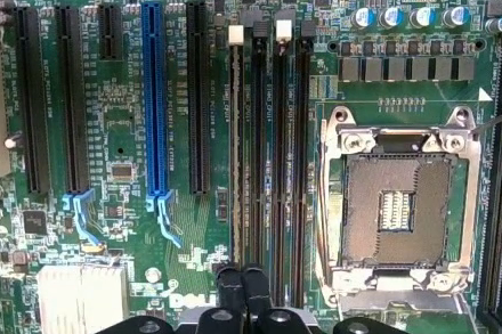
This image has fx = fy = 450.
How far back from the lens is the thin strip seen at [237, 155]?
Its depth is about 21.8 cm.

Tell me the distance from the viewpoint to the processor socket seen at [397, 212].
About 21.8 cm.

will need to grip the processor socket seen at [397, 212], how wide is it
Probably around 7.4 cm.

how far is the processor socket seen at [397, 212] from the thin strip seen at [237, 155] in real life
Roughly 8.3 cm in a straight line.

